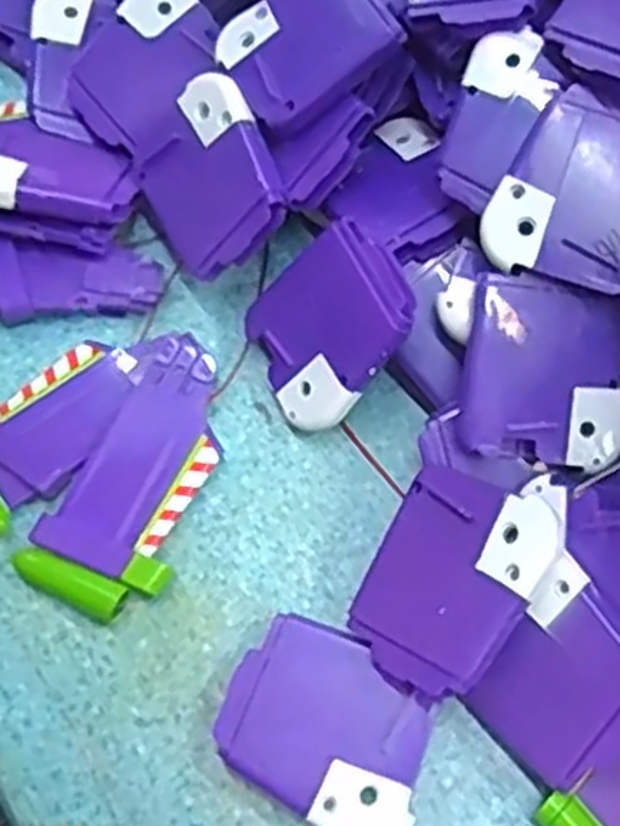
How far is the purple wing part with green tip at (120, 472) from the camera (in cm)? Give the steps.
Opposite edges: (209, 353), (65, 603)
Actual size ~ 9.5 cm
Apparent size = sqrt((209 - 65)**2 + (603 - 353)**2) = 289 px
Focal length ~ 970 px
Depth = focal length * actual size / apparent size = 970 * 9.5 / 289 = 31.9 cm
